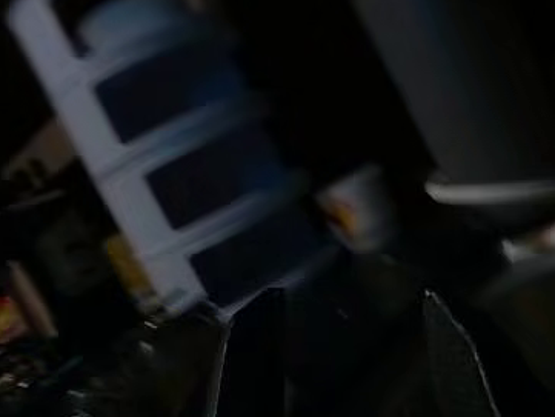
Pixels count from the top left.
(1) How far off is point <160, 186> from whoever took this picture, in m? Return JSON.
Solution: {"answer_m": 0.673}
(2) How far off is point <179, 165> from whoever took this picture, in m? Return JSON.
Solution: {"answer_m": 0.673}
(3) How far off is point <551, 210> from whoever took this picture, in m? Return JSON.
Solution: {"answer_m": 0.511}
